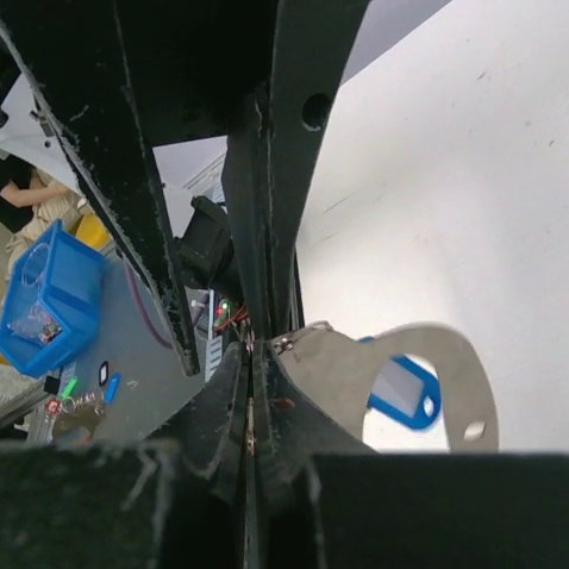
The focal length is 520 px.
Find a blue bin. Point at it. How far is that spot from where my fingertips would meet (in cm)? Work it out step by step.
Where the fingertips would meet: at (252, 351), depth ≈ 14.9 cm
Blue bin: at (61, 268), depth ≈ 88.3 cm
Ahead = object depth - fingertip depth = 88.3 - 14.9 = 73.4 cm
Right of the fingertips ≈ -33.5 cm
Down from the fingertips ≈ -5.5 cm
Distance = √(ahead² + right² + down²) = √(73.4² + (-33.5)² + (-5.5)²) = 80.9 cm
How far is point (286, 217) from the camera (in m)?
0.138
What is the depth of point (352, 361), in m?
0.163
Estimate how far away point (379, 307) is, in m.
0.478
